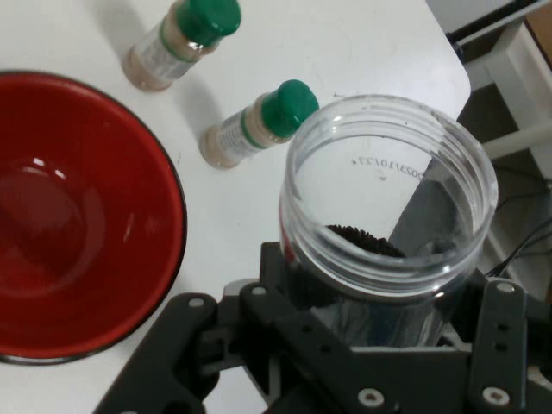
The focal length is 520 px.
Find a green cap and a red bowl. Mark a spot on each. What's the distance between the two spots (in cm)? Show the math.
Green cap: at (286, 108), depth ≈ 34.2 cm
Red bowl: at (92, 207), depth ≈ 33.5 cm
Offset in the image plane ≈ 14.0 cm
Depth offset = 34.2 - 33.5 = 0.7 cm
Straight-line distance = √(offset in the image plane² + depth offset²) = √(14.0² + 0.7²) = 14.0 cm
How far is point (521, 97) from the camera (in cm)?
106.0
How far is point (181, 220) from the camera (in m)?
0.320
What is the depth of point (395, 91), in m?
0.606
